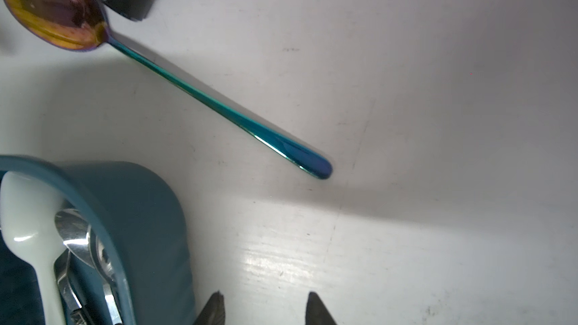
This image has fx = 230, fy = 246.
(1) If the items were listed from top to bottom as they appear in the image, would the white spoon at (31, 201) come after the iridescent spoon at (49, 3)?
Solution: yes
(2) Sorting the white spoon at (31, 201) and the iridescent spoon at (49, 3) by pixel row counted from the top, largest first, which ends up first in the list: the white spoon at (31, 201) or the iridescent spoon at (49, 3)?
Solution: the white spoon
